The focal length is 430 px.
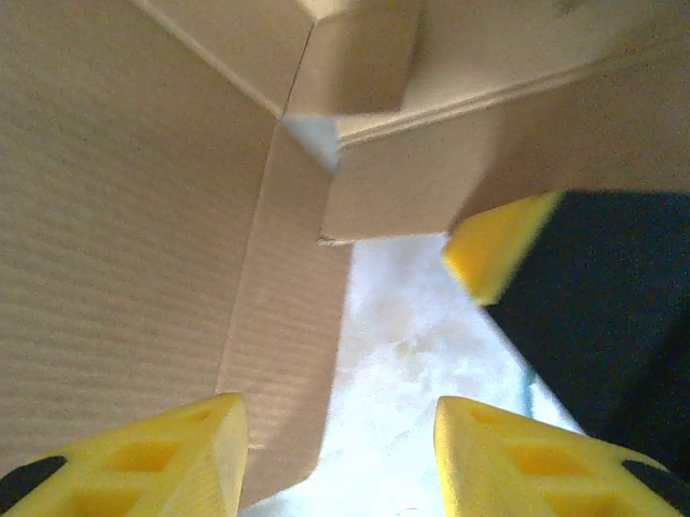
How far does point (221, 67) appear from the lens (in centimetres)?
15.9

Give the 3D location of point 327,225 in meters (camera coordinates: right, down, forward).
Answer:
(-0.004, -0.015, 0.178)

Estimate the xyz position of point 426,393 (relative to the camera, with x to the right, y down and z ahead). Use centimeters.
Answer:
(4.2, 6.3, 20.3)

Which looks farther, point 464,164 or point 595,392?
point 464,164

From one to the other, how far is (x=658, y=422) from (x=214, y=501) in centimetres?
8.3

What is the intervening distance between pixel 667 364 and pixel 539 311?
0.025 meters

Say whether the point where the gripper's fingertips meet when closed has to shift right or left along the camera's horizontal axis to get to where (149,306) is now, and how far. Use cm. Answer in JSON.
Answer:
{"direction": "left", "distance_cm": 6.0}

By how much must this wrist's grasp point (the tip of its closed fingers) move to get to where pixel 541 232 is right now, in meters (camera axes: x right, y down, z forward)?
(0.048, -0.041, 0.008)

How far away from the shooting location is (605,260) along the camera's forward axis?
9.1cm

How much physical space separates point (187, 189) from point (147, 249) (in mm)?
25

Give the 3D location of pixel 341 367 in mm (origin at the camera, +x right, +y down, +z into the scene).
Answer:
(1, 43, 174)

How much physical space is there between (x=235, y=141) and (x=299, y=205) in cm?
3.5

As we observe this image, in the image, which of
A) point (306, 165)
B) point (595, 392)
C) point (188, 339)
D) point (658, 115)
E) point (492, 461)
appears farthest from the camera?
point (306, 165)

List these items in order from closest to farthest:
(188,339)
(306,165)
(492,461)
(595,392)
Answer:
(492,461) → (595,392) → (188,339) → (306,165)

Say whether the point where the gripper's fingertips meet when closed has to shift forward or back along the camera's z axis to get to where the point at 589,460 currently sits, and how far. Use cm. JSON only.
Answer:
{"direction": "back", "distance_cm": 3.0}

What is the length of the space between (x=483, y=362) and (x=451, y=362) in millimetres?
28

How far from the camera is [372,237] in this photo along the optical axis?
16.1cm

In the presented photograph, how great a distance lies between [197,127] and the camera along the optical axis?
150 millimetres

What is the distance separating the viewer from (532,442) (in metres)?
0.071

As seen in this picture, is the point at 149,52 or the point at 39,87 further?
the point at 149,52

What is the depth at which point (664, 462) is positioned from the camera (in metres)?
0.076

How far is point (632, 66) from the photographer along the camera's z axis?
12.0 centimetres

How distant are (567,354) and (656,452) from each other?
0.022 m

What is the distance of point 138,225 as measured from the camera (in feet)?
0.438

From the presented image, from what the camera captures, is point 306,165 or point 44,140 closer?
point 44,140

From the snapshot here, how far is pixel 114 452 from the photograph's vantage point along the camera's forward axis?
0.222 ft

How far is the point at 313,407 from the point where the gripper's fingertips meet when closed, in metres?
0.074
